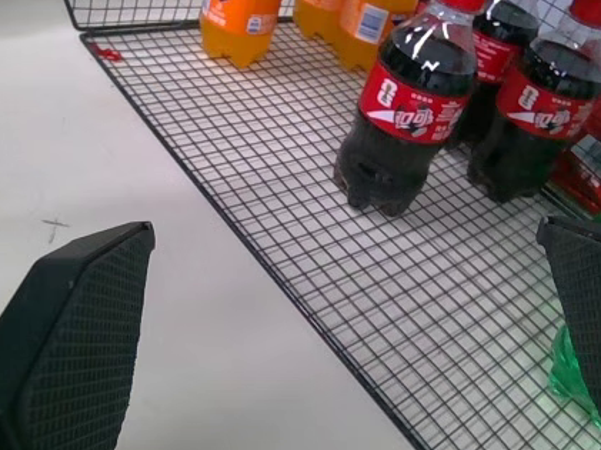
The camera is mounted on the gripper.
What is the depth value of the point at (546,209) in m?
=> 0.456 m
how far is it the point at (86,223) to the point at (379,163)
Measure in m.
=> 0.181 m
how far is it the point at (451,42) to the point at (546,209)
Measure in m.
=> 0.198 m
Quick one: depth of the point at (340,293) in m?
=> 0.326 m
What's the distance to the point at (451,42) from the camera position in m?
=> 0.321 m
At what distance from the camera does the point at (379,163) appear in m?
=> 0.362 m
